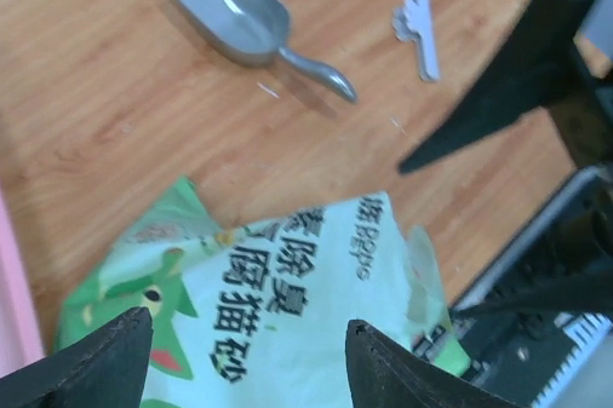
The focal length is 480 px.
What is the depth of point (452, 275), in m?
0.485
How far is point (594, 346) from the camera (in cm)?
48.4
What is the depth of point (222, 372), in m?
0.301
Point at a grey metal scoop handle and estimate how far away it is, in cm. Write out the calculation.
Pixel: (320, 73)
Opposite edges: (279, 48), (357, 93)
Apparent span = sqrt((357 - 279)**2 + (93 - 48)**2) = 90 px
Real span ~ 9.3 cm
Depth = focal length * real span / apparent span = 480 * 9.3 / 90 = 49.6 cm
